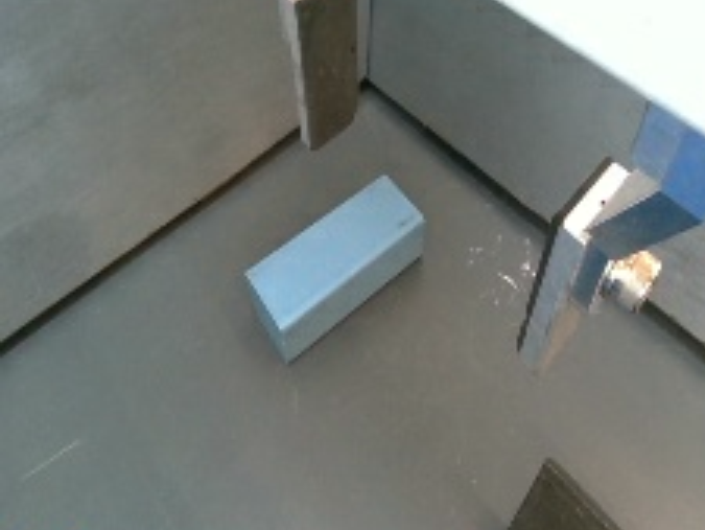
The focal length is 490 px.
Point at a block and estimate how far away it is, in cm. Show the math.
Position in the image: (333, 265)
Edge pixels: (264, 319), (413, 203)
Span in pixels = √((413 − 264)² + (319 − 203)²) = 189 px
Physical span ≈ 10.2 cm
Distance from the camera = focal length × physical span ÷ span in pixels = 490 × 10.2 ÷ 189 = 26.4 cm
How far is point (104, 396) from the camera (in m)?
0.265
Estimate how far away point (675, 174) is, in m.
0.088
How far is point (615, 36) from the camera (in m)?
0.068
